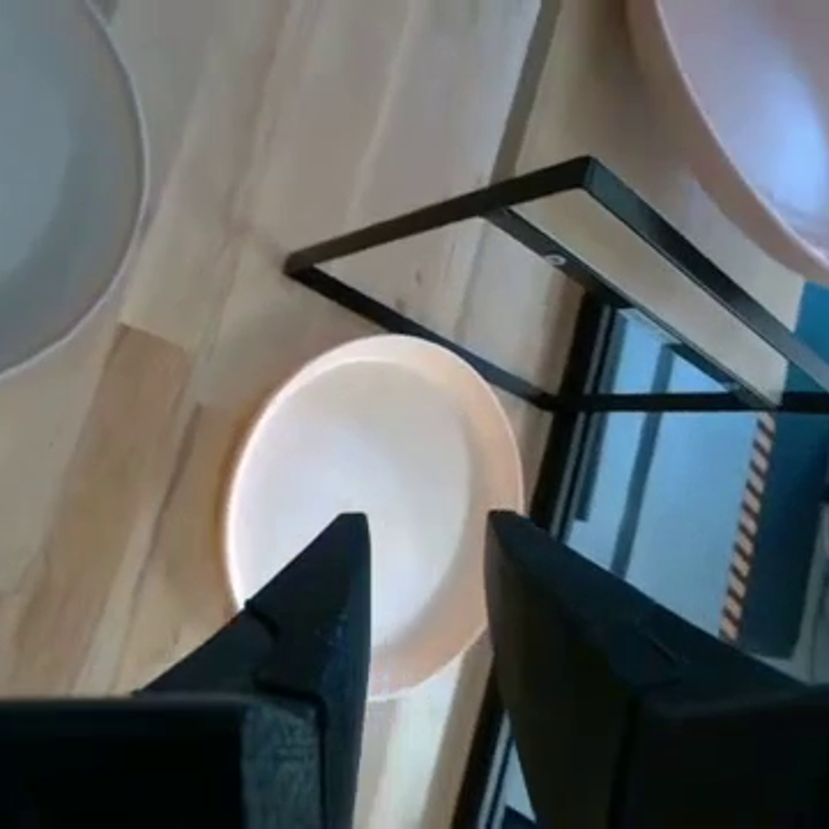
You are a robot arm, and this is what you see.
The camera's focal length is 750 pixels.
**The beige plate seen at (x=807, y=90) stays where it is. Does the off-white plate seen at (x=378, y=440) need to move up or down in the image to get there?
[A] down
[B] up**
B

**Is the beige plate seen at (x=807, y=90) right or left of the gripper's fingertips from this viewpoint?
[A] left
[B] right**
B

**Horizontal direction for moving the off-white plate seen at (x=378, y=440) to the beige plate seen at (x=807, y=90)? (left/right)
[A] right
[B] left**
A

